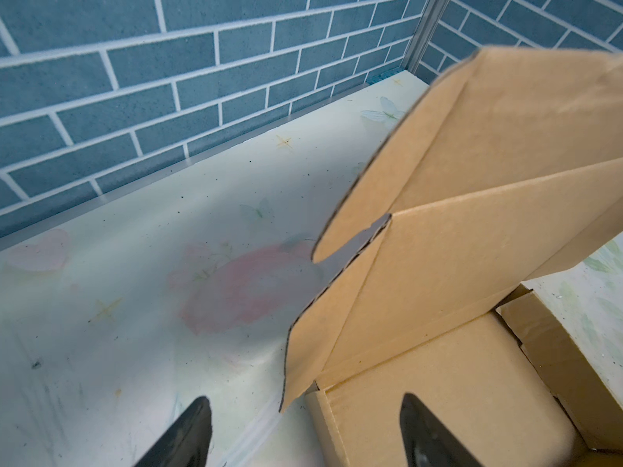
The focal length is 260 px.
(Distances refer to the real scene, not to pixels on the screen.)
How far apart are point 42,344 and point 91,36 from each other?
26.5cm

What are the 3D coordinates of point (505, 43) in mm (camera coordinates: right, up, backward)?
(423, 387, -624)

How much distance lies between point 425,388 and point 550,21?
707 millimetres

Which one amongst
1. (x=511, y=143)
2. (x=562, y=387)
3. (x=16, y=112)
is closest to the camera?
(x=511, y=143)

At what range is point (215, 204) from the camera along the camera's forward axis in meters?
0.35

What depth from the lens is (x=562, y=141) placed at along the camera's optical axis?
9.9cm

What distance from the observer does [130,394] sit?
0.21 metres

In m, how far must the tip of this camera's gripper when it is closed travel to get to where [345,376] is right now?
0.18

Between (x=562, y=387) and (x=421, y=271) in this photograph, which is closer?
(x=421, y=271)

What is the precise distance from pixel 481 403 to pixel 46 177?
20.82 inches

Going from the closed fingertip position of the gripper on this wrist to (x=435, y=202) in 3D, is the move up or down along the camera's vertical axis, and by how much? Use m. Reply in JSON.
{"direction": "up", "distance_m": 0.068}

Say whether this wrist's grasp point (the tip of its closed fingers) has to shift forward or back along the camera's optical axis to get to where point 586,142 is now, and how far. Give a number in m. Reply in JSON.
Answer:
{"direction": "forward", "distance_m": 0.019}

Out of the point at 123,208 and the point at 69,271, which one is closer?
the point at 69,271

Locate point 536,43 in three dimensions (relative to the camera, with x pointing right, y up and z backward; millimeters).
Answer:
(463, 365, -591)

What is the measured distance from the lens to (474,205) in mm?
109

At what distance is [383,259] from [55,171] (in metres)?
0.37

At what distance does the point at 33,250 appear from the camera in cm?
26.4

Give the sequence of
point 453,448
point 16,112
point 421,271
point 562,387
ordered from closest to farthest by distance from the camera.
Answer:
point 453,448 → point 421,271 → point 16,112 → point 562,387

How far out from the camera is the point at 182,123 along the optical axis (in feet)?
1.21

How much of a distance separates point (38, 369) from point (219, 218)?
21.4 cm

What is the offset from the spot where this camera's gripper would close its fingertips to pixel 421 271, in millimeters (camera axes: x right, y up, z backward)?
(60, 40, -46)

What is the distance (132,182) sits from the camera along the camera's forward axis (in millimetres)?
357

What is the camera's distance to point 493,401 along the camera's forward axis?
0.28 metres

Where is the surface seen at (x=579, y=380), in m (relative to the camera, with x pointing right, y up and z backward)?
(0.287, -0.147, -0.278)

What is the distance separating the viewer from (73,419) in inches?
7.77

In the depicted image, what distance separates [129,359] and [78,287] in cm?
9.2
